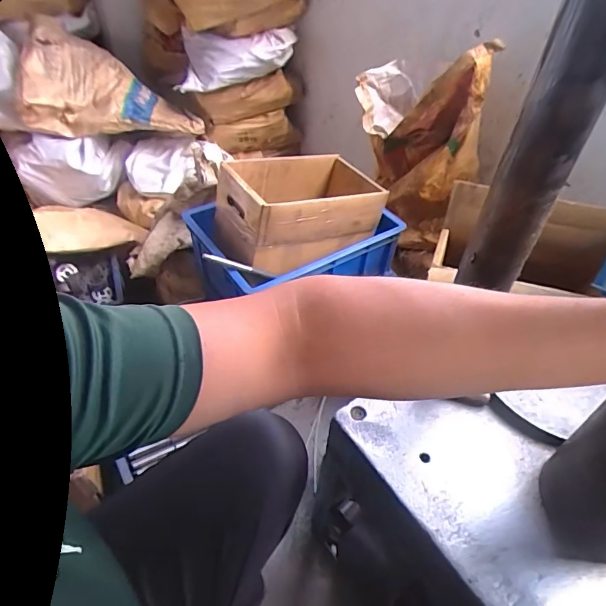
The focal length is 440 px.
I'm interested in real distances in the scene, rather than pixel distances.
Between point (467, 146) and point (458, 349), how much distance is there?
0.841 metres

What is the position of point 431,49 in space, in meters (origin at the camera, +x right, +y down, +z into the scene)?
(0.334, -0.658, 1.144)

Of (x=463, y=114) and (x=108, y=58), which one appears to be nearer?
(x=463, y=114)

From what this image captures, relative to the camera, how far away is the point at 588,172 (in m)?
0.955

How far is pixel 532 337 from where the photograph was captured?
0.311 metres

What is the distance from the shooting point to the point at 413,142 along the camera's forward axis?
1086 mm

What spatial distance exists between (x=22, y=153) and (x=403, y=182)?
1.279m

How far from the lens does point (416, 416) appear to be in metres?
0.620

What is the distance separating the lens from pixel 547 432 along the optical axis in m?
0.585

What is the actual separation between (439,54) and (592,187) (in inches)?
19.78

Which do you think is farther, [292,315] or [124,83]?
[124,83]

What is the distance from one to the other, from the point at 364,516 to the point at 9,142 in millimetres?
1583

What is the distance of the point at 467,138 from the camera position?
99.8cm

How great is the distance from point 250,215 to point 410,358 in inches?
22.62

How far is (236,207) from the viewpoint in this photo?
0.865 metres

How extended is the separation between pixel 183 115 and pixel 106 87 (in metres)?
0.280

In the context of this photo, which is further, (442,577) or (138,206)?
(138,206)

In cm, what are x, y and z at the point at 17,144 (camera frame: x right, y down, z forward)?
(-96.0, -53.3, 149.8)

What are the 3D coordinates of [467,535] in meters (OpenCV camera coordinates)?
(0.189, 0.268, 0.511)

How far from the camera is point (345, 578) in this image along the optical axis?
87.6 centimetres

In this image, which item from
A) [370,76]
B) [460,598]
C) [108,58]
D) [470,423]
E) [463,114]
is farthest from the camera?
[108,58]

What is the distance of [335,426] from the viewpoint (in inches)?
24.24

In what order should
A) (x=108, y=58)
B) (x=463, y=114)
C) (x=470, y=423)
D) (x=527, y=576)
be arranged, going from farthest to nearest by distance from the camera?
(x=108, y=58)
(x=463, y=114)
(x=470, y=423)
(x=527, y=576)
